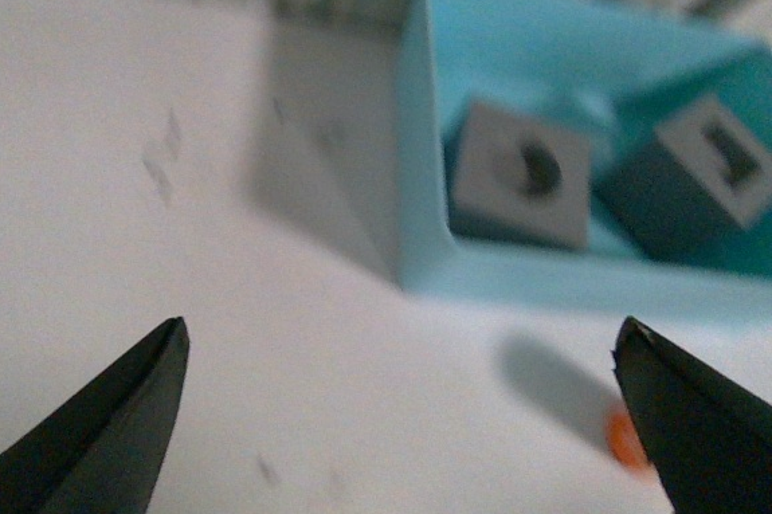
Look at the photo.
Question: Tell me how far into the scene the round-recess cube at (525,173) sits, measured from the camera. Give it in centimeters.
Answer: 37.1 cm from the camera.

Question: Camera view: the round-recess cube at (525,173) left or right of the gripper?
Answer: The round-recess cube at (525,173)? right.

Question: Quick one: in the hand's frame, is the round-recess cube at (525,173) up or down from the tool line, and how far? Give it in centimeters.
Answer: You'd move 9.4 cm down.

